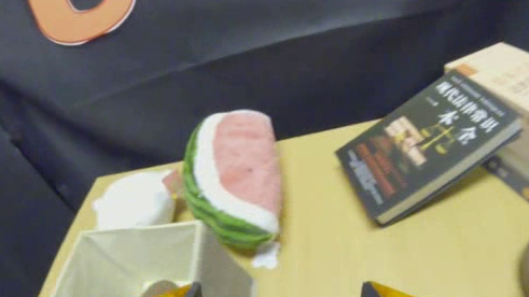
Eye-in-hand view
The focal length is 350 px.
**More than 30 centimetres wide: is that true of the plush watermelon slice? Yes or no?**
no

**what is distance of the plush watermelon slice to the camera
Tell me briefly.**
The camera is 51.0 centimetres from the plush watermelon slice.

